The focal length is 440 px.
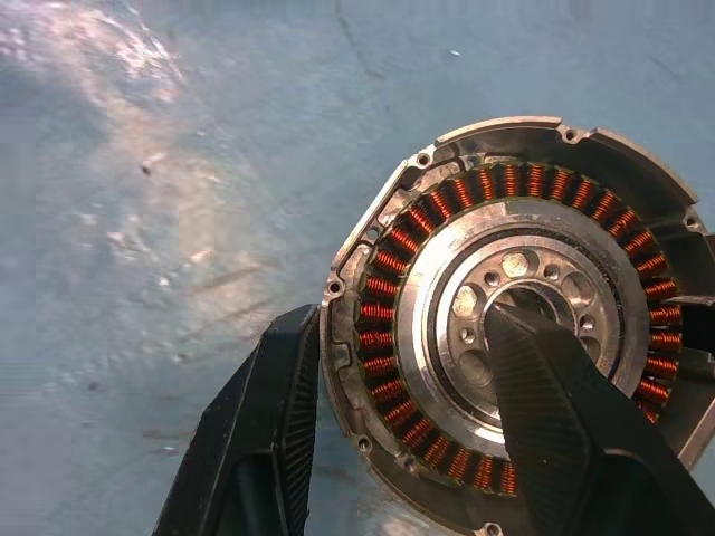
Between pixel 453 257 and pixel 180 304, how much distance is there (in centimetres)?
7.4

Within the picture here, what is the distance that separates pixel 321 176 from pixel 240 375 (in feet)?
0.25

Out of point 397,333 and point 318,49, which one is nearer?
point 397,333

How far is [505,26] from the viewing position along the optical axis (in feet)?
0.54

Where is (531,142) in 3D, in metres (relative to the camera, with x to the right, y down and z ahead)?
(0.046, -0.033, 0.113)

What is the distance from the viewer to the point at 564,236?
0.376 feet

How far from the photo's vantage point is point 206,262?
12.4 cm

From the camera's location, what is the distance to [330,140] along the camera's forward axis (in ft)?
0.46

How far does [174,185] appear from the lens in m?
0.13

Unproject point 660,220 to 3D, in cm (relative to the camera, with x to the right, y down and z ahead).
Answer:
(8.0, -1.3, 11.3)

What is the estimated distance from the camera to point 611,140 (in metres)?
0.11

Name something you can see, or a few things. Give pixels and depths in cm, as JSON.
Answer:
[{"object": "motor housing", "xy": [446, 252], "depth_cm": 11.3}]

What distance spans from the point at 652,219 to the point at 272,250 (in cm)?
10.4

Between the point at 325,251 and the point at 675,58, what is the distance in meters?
0.17

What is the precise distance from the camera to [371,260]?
111mm

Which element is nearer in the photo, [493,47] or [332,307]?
[332,307]

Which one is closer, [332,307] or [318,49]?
[332,307]

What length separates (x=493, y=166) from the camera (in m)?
0.11
